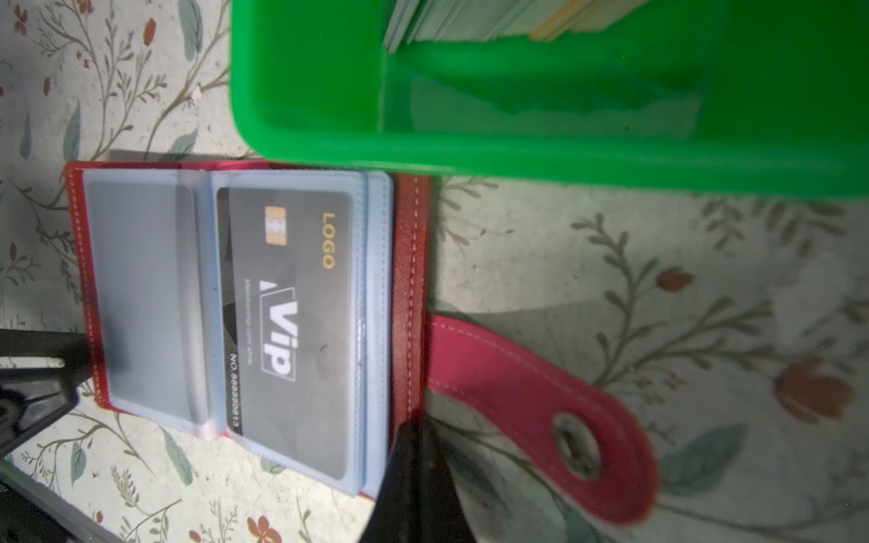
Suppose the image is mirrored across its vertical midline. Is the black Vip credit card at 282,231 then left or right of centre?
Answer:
right
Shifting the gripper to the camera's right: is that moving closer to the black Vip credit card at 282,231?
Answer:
no
